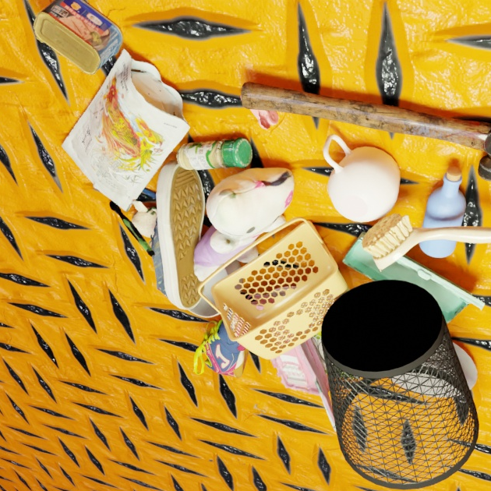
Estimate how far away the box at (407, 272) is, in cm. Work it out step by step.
Opposite edges: (357, 239), (480, 308)
Real size ≈ 20.1 cm
Apparent size = sqrt((480 - 357)^2 + (308 - 239)^2) = 141 px
Focal length ≈ 720 px
Distance from the camera = focal length * real size / apparent size = 720 * 20.1 / 141 = 102.6 cm
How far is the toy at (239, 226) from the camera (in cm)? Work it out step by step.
Opposite edges: (193, 253), (294, 181)
Real size ≈ 17.8 cm
Apparent size = sqrt((294 - 193)^2 + (253 - 181)^2) = 124 px
Distance from the camera = focal length * real size / apparent size = 720 * 17.8 / 124 = 103.4 cm
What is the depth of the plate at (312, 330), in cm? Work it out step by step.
Opposite edges: (344, 280), (278, 374)
Real size ≈ 19.3 cm
Apparent size = sqrt((344 - 278)^2 + (374 - 280)^2) = 115 px
Distance from the camera = focal length * real size / apparent size = 720 * 19.3 / 115 = 120.8 cm
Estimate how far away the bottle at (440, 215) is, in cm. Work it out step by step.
Opposite edges: (455, 165), (435, 257)
Real size ≈ 11.9 cm
Apparent size = sqrt((455 - 435)^2 + (257 - 165)^2) = 94 px
Distance from the camera = focal length * real size / apparent size = 720 * 11.9 / 94 = 91.1 cm
